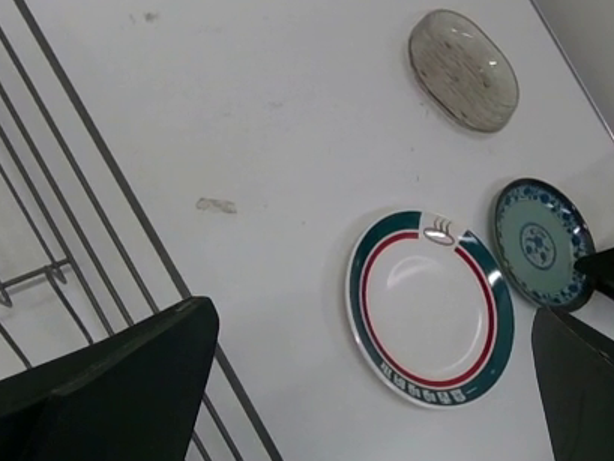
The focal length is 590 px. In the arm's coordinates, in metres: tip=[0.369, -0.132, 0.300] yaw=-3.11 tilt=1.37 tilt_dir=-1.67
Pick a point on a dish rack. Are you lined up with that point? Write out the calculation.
Dish rack: pixel (42, 257)
Spot straight below the gripper: (145, 440)
Gap right in the picture: about -0.082 m
Gap up in the picture: about 0.105 m
Picture right, in the arm's axes = (cos(yaw), sin(yaw)) = (cos(-3.11), sin(-3.11)) = (-1.000, -0.032)
Picture up, in the arm's axes = (-sin(yaw), cos(yaw)) = (0.032, -1.000)
Move = gap right * picture right + gap up * picture up = -0.082 * (-1.000, -0.032) + 0.105 * (0.032, -1.000) = (0.085, -0.102) m
Target = tip + move = (0.369, -0.132) + (0.085, -0.102) = (0.454, -0.234) m
Length of the move = sqrt(0.085^2 + (-0.102)^2) = 0.133 m
Lined up (within 0.02 m)? 0.133 >= 0.02, so no
